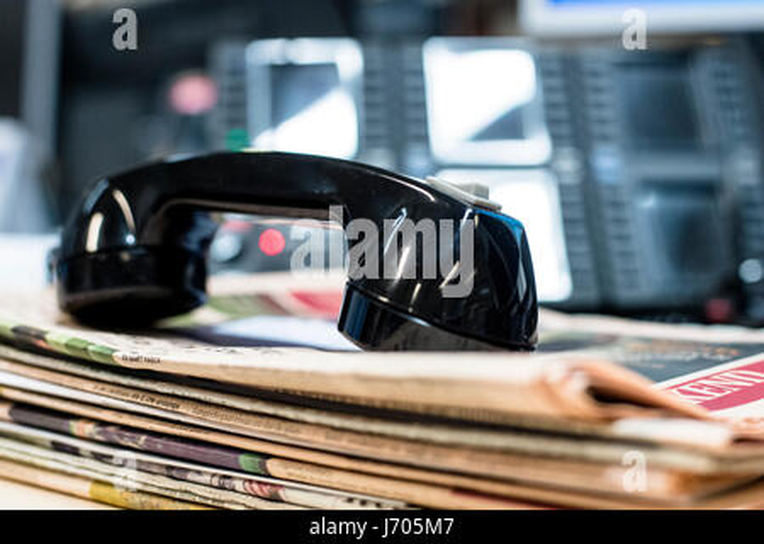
Question: Tell me the width of the black telephone handset at <377, 311> in the real world.
Answer: About 7.1 cm

Question: For this photo, is the red light at <192, 94> or the black telephone handset at <377, 311> closer to the camera?
Answer: The black telephone handset

Question: Looking at this picture, how long is the black telephone handset at <377, 311>?
Answer: About 19.3 cm

